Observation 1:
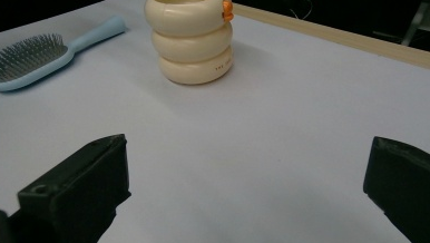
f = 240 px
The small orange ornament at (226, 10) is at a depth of 0.27 metres.
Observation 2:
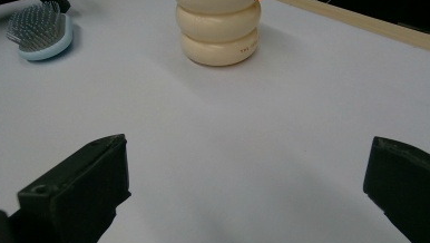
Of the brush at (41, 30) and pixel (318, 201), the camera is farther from the brush at (41, 30).
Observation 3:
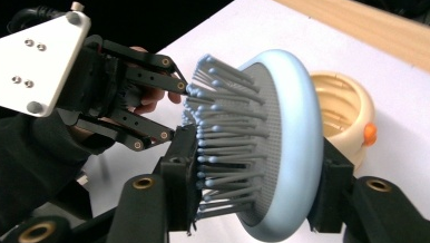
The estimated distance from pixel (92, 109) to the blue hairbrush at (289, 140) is 0.17 metres.
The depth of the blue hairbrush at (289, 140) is 0.07 metres.
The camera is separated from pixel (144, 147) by 0.19 metres.
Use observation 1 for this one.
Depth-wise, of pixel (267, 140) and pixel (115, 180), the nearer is pixel (115, 180).
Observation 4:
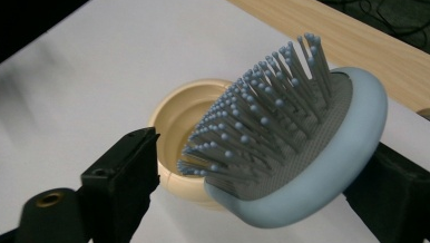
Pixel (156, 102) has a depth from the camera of 0.33 metres.
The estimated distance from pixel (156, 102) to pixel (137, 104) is 0.03 metres.
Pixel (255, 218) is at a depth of 0.09 metres.
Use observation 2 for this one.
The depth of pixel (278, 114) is 0.24 metres.
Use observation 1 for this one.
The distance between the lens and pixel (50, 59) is 0.36 metres.
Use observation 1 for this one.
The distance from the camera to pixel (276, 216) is 0.18 metres.
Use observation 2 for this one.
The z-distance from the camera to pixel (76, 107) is 0.27 metres.
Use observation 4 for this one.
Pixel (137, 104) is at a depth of 0.34 metres.
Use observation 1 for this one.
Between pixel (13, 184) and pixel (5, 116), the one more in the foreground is pixel (13, 184).
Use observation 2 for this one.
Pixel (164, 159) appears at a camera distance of 0.22 metres.
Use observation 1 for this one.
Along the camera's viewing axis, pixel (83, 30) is 0.49 metres out.
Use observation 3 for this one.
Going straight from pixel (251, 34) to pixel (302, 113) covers 0.45 metres.
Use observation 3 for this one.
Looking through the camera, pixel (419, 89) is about 0.30 metres away.
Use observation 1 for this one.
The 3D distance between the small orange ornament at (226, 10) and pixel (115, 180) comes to 0.24 metres.
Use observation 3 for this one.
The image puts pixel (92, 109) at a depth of 0.19 metres.
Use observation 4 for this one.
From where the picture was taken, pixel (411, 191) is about 0.06 metres away.
